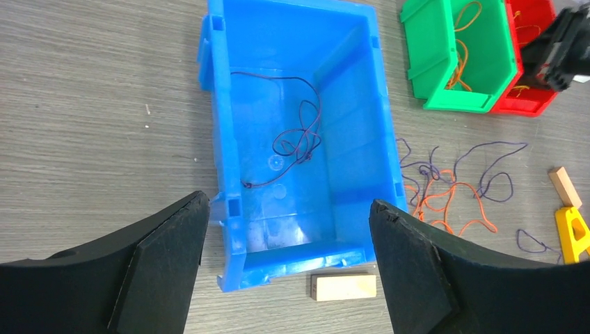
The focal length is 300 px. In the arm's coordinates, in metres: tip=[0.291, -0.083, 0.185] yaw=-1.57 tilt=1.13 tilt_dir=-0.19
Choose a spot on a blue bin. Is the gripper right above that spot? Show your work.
Blue bin: at (293, 220)
Spot straight below the gripper: (229, 220)
Offset right in the picture ≈ 0.071 m
Offset up in the picture ≈ 0.001 m
Picture right, in the arm's axes = (cos(yaw), sin(yaw)) = (cos(-1.57), sin(-1.57)) = (0.001, -1.000)
Picture up, in the arm's axes = (-sin(yaw), cos(yaw)) = (1.000, 0.001)
Move = offset right × picture right + offset up × picture up = 0.071 × (0.001, -1.000) + 0.001 × (1.000, 0.001) = (0.001, -0.071) m
Target = tip + move = (0.291, -0.083) + (0.001, -0.071) = (0.292, -0.154) m
Length of the move = √(0.001² + (-0.071)²) = 0.071 m
Lined up (within 0.02 m)? 0.071 ≥ 0.02, so no
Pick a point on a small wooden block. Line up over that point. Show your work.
Small wooden block: at (349, 287)
Spot straight below the gripper: (229, 220)
Offset right in the picture ≈ 0.132 m
Offset up in the picture ≈ -0.071 m
Picture right, in the arm's axes = (cos(yaw), sin(yaw)) = (cos(-1.57), sin(-1.57)) = (0.001, -1.000)
Picture up, in the arm's axes = (-sin(yaw), cos(yaw)) = (1.000, 0.001)
Move = offset right × picture right + offset up × picture up = 0.132 × (0.001, -1.000) + (-0.071) × (1.000, 0.001) = (-0.071, -0.132) m
Target = tip + move = (0.291, -0.083) + (-0.071, -0.132) = (0.220, -0.215) m
Length of the move = √((-0.071)² + (-0.132)²) = 0.150 m
Lined up already (within 0.02 m)? 0.150 ≥ 0.02, so no
